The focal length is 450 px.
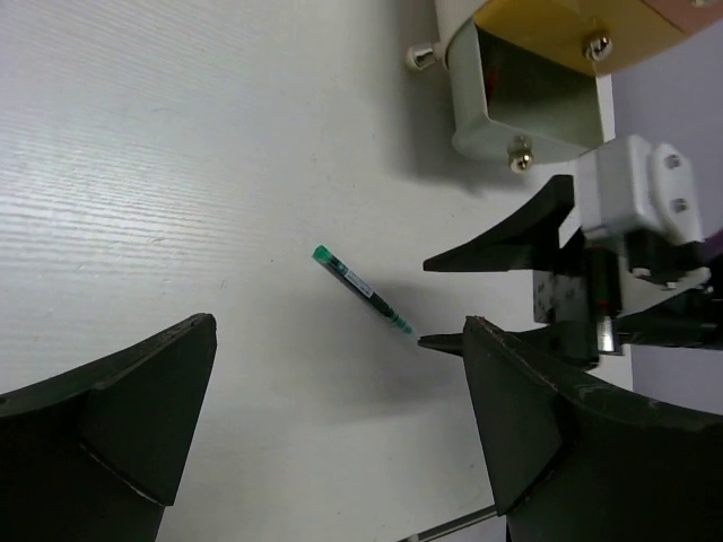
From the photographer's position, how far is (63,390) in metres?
0.08

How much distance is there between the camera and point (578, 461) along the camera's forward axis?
7.3cm

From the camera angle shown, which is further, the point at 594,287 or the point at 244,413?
the point at 244,413

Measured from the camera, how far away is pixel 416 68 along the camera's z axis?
0.41 m

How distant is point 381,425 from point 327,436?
0.176 feet

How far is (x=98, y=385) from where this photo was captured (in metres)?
0.09

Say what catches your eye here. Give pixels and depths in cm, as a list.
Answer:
- pale green drawer (525, 96): 47.6 cm

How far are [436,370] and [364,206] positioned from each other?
164 millimetres

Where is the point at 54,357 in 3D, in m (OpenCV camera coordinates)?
(-0.157, 0.043, 0.231)

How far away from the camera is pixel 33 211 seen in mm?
231

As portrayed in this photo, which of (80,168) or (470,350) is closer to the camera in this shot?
(470,350)

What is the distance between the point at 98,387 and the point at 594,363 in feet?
0.67

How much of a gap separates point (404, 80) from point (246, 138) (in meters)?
0.18

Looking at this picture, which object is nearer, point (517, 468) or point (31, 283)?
point (517, 468)

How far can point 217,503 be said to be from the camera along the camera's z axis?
0.28 m

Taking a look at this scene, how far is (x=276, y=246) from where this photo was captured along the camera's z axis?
12.47 inches

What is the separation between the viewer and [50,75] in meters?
0.24

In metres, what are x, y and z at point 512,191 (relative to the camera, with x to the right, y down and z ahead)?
(0.183, -0.097, 0.509)
